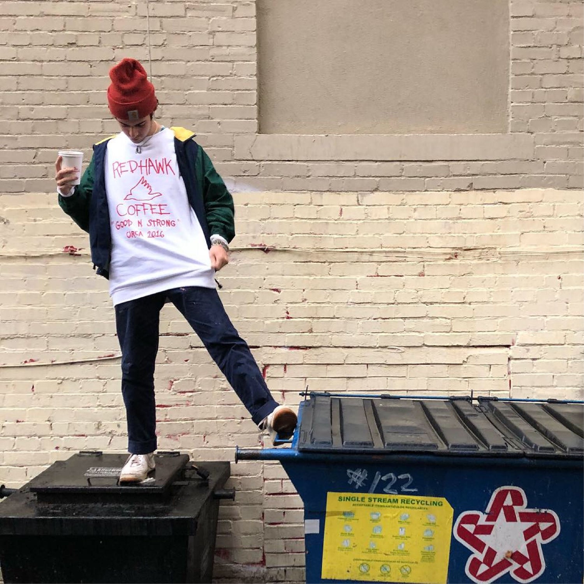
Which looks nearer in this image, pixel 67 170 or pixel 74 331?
pixel 67 170

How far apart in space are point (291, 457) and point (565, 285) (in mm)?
2432

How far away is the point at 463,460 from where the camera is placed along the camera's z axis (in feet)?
8.00

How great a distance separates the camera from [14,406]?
4035mm

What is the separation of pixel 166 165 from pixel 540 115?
2.42m

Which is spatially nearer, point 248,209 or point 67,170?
point 67,170

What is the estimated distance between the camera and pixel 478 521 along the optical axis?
2494 mm

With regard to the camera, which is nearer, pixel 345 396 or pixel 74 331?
pixel 345 396

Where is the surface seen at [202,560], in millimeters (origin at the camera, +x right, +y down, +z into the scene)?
(-447, 1340, 3330)

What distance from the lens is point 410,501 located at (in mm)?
2496

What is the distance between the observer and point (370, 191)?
13.5ft

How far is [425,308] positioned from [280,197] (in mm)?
1122

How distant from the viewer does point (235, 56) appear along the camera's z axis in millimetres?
4059

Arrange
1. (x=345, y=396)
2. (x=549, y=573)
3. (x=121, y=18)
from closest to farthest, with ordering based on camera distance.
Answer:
(x=549, y=573)
(x=345, y=396)
(x=121, y=18)

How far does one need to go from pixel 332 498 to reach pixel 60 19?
3.25 m

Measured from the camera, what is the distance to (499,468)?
8.06ft

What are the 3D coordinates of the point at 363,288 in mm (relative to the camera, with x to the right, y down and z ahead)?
(436, -23, 4090)

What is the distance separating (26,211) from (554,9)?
347 centimetres

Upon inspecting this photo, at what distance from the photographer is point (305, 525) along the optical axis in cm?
254

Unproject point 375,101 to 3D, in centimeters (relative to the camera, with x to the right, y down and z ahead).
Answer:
(53, -120, 420)

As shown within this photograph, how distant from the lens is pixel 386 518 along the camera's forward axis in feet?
8.23

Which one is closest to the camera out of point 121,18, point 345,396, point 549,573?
point 549,573

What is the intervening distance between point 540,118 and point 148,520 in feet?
10.6
